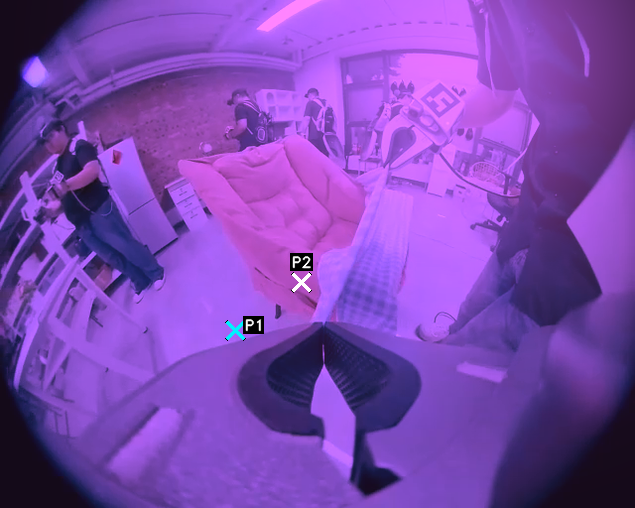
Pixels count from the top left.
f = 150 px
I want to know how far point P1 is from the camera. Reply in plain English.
The scene depth at point P1 is 77.3 cm.

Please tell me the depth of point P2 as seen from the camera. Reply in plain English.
The depth of point P2 is 33.4 cm.

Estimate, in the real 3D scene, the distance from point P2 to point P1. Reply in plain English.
distance from point P2 to point P1 is roughly 76.9 cm

